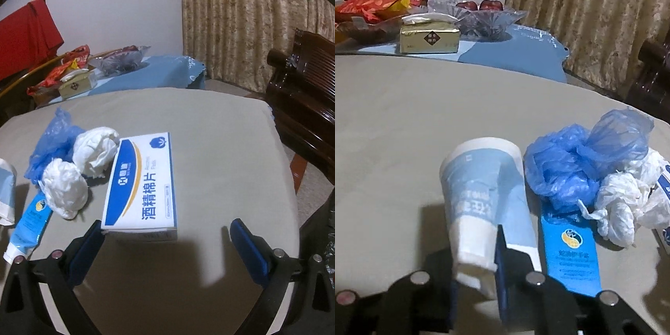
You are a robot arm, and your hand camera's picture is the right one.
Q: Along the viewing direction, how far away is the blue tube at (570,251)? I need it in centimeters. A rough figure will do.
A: Close to 17 cm.
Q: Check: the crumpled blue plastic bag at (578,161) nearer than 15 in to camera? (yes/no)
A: yes
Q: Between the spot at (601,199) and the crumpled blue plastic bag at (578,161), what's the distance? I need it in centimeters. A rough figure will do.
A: Looks like 4 cm.
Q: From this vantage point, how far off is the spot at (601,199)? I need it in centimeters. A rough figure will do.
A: About 18 cm.
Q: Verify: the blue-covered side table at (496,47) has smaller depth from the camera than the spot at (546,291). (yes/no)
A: no
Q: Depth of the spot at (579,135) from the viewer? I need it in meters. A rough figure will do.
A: Around 0.21 m.
